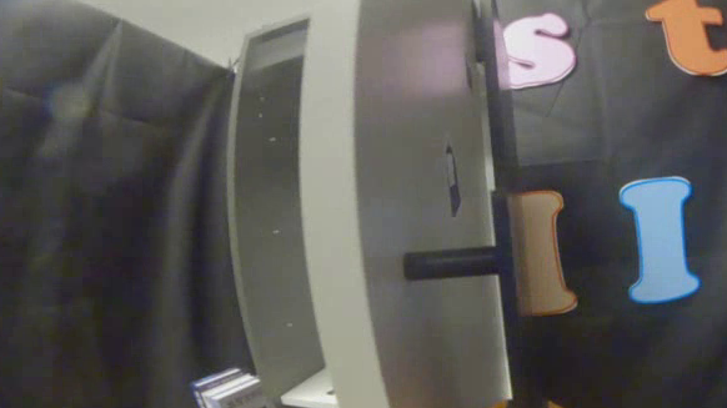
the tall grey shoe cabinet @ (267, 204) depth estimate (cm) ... 60
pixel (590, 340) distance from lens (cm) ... 75
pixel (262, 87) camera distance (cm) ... 56
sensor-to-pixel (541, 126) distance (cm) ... 86
